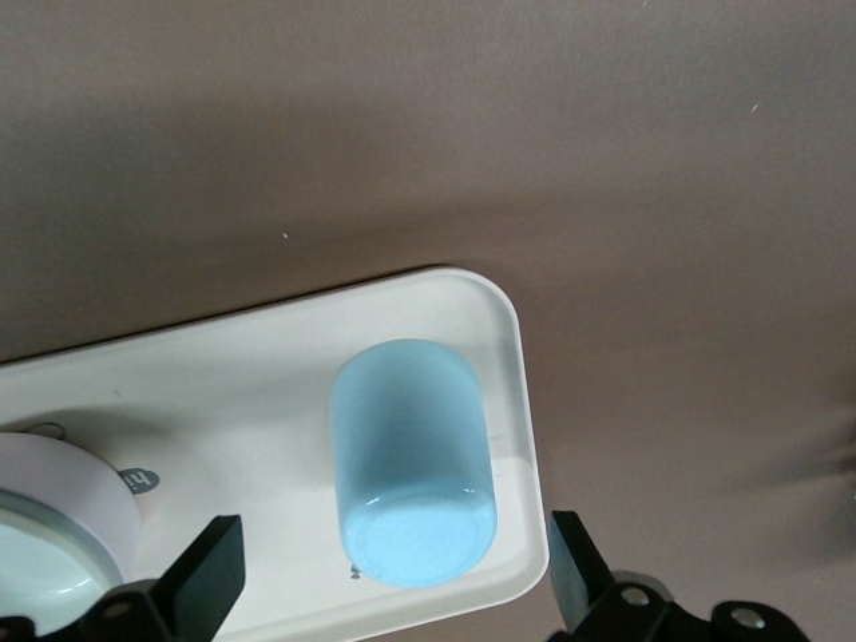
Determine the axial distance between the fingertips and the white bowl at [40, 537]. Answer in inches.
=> 1.0 inches forward.
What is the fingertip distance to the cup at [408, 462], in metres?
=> About 0.021 metres.
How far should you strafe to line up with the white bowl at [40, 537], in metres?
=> I'd say 0.136 metres left.
